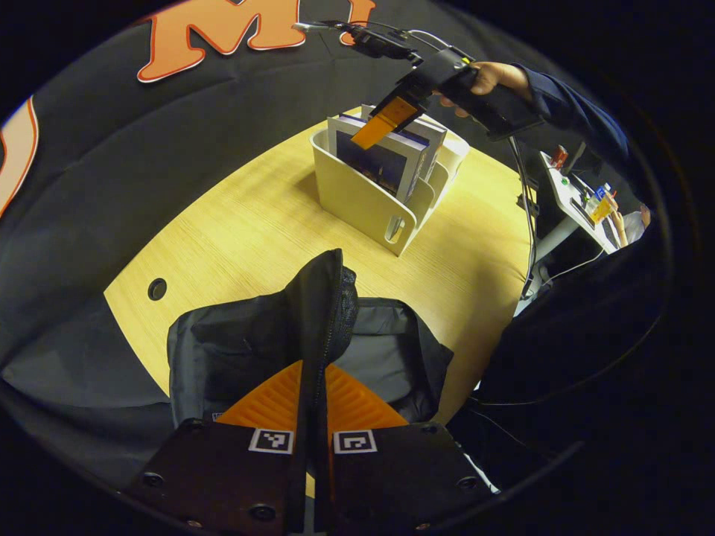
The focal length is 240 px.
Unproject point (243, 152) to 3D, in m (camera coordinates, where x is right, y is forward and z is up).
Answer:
(-0.278, 0.505, 0.349)

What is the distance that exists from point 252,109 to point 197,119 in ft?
0.481

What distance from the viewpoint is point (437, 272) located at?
18.29 inches

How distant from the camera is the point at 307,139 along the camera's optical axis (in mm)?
620

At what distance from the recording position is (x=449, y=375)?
1.219 feet

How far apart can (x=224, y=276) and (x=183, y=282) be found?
0.330 feet

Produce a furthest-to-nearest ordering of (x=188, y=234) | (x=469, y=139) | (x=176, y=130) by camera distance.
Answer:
(x=469, y=139), (x=188, y=234), (x=176, y=130)

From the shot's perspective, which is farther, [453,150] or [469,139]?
[469,139]

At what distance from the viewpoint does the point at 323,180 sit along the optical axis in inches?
16.32

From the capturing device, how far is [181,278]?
0.400 meters

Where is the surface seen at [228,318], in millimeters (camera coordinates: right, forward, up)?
(-190, 311, -87)

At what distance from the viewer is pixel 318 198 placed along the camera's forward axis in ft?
1.708

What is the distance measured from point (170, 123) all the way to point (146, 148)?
73 mm

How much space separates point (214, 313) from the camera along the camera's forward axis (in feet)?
1.015

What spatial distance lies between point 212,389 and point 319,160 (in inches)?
18.20

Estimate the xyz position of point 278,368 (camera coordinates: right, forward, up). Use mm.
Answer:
(-106, 296, -162)

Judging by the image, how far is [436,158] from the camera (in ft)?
1.286

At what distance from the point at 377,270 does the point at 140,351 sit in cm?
53.7

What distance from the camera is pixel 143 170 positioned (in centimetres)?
28.2

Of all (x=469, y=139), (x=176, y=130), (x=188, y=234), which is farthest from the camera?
(x=469, y=139)

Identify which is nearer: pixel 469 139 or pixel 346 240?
pixel 346 240

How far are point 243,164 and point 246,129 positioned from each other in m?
0.129

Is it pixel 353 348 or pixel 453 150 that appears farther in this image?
pixel 453 150
